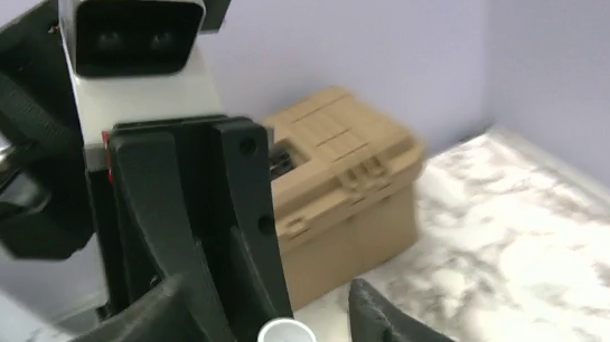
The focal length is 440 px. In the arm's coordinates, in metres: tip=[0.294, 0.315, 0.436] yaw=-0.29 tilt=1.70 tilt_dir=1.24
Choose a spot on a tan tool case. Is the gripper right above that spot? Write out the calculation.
Tan tool case: at (345, 163)
Where the gripper would land: (287, 325)
Error right in the picture ~ 0.025 m
Error up in the picture ~ 0.359 m
Picture right, in the arm's axes = (cos(yaw), sin(yaw)) = (cos(-0.29), sin(-0.29)) = (0.958, -0.286)
Picture up, in the arm's axes = (-sin(yaw), cos(yaw)) = (0.286, 0.958)
Move = error right * picture right + error up * picture up = 0.025 * (0.958, -0.286) + 0.359 * (0.286, 0.958) = (0.127, 0.337) m
Goal = tip + move = (0.294, 0.315) + (0.127, 0.337) = (0.421, 0.652) m
Distance to move = sqrt(0.127**2 + 0.337**2) = 0.360 m
Lined up (within 0.02 m)? 0.360 >= 0.02, so no
